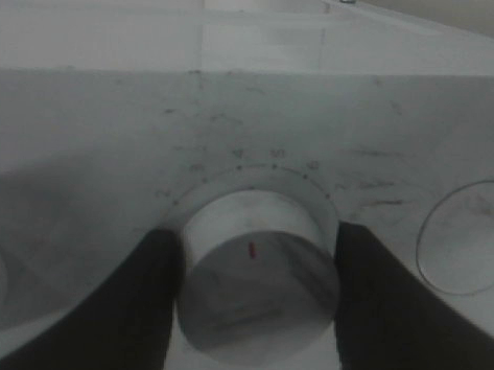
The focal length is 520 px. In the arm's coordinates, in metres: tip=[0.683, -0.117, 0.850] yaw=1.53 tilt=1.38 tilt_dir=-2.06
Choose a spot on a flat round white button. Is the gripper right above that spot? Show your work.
Flat round white button: at (472, 237)
Going straight down, the gripper lands at: (252, 266)
Error right in the image ~ -0.007 m (as if seen from straight overhead; perspective puts the point's pixel right of the landing spot)
Error up in the image ~ 0.005 m
Image right, in the arm's axes = (cos(yaw), sin(yaw)) = (cos(1.53), sin(1.53)) = (0.041, 0.999)
Image up, in the arm's axes = (-sin(yaw), cos(yaw)) = (-0.999, 0.041)
Move = error right * image right + error up * image up = -0.007 * (0.041, 0.999) + 0.005 * (-0.999, 0.041) = (-0.005, -0.007) m
New position = tip + move = (0.683, -0.117) + (-0.005, -0.007) = (0.678, -0.124) m
Distance to move = sqrt((-0.005)**2 + (-0.007)**2) = 0.009 m
Lined up (within 0.02 m)? 0.009 < 0.02, so yes
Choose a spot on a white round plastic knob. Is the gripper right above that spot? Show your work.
White round plastic knob: at (258, 301)
Going straight down, the gripper lands at: (252, 266)
Error right in the image ~ 0.010 m
Error up in the image ~ -0.005 m
Image right, in the arm's axes = (cos(yaw), sin(yaw)) = (cos(1.53), sin(1.53)) = (0.041, 0.999)
Image up, in the arm's axes = (-sin(yaw), cos(yaw)) = (-0.999, 0.041)
Move = error right * image right + error up * image up = 0.010 * (0.041, 0.999) + (-0.005) * (-0.999, 0.041) = (0.005, 0.010) m
New position = tip + move = (0.683, -0.117) + (0.005, 0.010) = (0.688, -0.107) m
Distance to move = sqrt(0.005**2 + 0.010**2) = 0.011 m
Lined up (within 0.02 m)? 0.011 < 0.02, so yes
